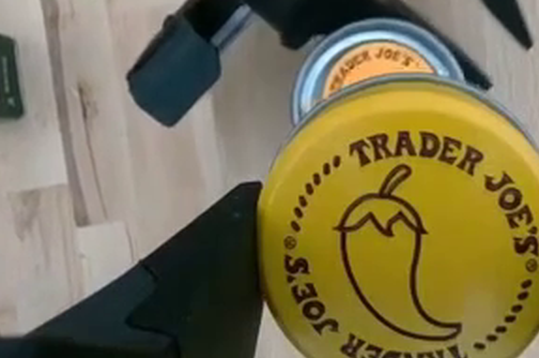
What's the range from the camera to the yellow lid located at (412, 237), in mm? approx. 88 millimeters
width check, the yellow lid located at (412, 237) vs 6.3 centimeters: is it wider no
